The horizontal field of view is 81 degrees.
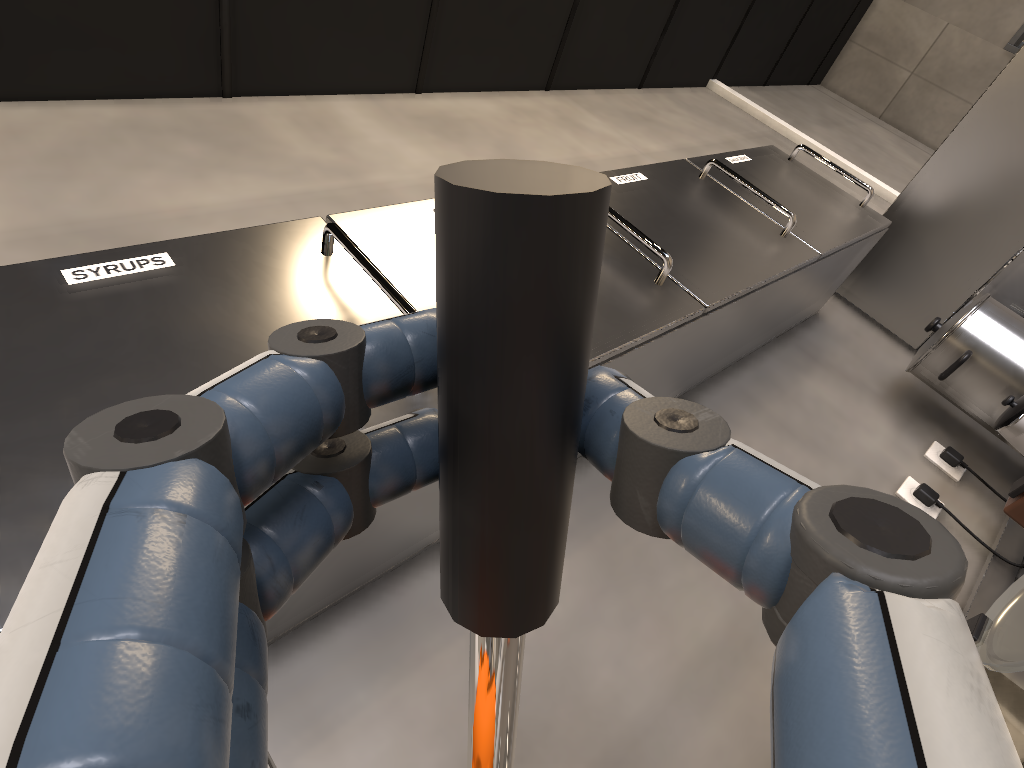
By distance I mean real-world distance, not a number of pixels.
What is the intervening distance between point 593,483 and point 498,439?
3.098 ft

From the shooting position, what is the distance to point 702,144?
94.47 inches

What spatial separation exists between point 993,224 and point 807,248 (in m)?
0.66

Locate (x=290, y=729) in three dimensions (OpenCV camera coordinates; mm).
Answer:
(-241, 376, 656)

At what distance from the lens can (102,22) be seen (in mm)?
1271

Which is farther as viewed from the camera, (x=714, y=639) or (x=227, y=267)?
(x=714, y=639)

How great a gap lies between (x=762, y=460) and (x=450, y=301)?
0.180 feet

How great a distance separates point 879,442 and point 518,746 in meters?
1.08

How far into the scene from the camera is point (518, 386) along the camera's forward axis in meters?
0.10

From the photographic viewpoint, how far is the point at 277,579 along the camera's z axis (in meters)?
0.09

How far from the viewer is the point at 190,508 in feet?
0.21

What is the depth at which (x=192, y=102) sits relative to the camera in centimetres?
147.4

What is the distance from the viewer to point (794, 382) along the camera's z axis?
1422 mm

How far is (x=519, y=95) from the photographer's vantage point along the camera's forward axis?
2.17 meters

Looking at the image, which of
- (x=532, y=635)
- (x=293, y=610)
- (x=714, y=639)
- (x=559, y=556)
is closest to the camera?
(x=559, y=556)

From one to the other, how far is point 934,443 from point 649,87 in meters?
2.00

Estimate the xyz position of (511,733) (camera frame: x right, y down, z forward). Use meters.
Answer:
(0.000, 0.094, 0.162)

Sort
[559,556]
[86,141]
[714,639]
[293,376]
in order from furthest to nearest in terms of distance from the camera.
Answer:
[86,141] → [714,639] → [559,556] → [293,376]

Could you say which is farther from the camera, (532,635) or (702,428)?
(532,635)

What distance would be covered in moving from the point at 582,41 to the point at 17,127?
5.851 ft

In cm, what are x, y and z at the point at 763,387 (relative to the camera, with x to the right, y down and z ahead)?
(57.1, 0.8, 137.0)

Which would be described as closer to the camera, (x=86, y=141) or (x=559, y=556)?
(x=559, y=556)

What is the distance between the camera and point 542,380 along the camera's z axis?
0.324ft
